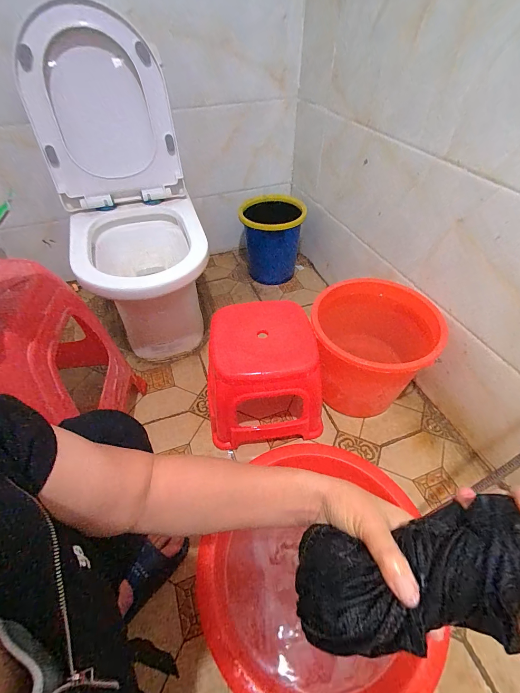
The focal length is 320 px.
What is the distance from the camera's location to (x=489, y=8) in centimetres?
56.0

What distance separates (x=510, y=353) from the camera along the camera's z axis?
0.677 meters

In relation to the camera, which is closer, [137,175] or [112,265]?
[137,175]

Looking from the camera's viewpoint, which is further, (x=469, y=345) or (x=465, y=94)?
(x=469, y=345)

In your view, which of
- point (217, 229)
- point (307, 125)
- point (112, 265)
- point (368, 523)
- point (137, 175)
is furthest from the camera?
point (217, 229)

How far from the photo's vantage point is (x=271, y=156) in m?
1.284

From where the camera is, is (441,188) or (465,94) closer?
(465,94)

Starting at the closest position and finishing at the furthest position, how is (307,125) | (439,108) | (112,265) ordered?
(439,108), (112,265), (307,125)

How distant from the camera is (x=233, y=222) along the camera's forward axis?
1411 mm

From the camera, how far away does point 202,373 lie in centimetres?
101.2

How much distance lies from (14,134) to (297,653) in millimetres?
1313

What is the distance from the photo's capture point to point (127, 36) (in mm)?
706

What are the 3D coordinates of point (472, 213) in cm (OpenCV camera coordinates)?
(46.2, -29.0, 68.8)

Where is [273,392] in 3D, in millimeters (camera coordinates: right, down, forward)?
(31, 105, 723)

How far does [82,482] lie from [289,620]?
0.493m

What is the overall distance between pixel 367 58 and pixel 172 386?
1.058 meters

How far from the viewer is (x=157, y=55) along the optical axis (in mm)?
794

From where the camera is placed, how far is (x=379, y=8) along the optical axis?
72.3 centimetres

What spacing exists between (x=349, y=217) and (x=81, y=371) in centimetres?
103.3

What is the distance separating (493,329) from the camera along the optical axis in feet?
2.327

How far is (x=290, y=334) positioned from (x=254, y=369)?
137mm

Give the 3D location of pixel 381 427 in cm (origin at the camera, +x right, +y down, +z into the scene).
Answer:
(34.3, 23.0, 89.4)

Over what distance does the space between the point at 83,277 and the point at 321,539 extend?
71.5 cm
